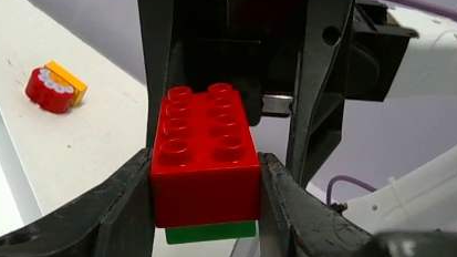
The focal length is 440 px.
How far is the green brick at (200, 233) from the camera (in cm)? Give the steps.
Real size ≈ 2.8 cm
Endpoints: (166, 237), (254, 229)
Size in pixels = √((254 − 166)² + (237 − 229)²) = 88 px
Depth = focal length × real size ÷ size in pixels = 440 × 2.8 ÷ 88 = 14.0 cm
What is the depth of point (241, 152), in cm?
12.8
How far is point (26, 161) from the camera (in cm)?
50.3
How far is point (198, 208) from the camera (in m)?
0.13
